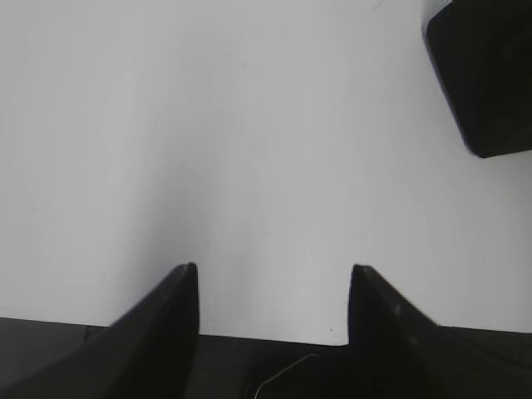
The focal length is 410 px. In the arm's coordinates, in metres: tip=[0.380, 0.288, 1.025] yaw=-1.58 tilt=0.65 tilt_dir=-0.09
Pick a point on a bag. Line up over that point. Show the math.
Bag: at (486, 75)
Spot straight below the gripper: (250, 303)
Gap right in the image ≈ 0.198 m
Gap up in the image ≈ 0.194 m
Image right, in the arm's axes = (cos(yaw), sin(yaw)) = (cos(-1.58), sin(-1.58)) = (-0.009, -1.000)
Image up, in the arm's axes = (-sin(yaw), cos(yaw)) = (1.000, -0.009)
Move = gap right · image right + gap up · image up = 0.198 · (-0.009, -1.000) + 0.194 · (1.000, -0.009) = (0.192, -0.200) m
New position = tip + move = (0.380, 0.288) + (0.192, -0.200) = (0.572, 0.088) m
Length of the move = √(0.192² + (-0.200)²) = 0.277 m
Lined up already (within 0.02 m)? 0.277 ≥ 0.02, so no
